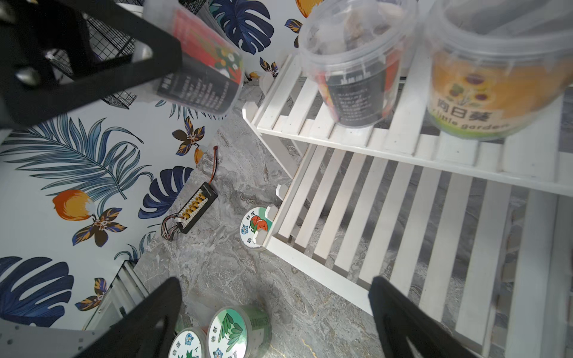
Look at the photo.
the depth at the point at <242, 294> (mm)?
434 millimetres

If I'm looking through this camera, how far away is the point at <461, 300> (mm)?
213 millimetres

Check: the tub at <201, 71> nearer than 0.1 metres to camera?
no

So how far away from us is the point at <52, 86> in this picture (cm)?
9.4 centimetres

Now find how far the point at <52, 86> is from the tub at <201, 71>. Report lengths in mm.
74 millimetres

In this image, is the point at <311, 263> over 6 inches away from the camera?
yes

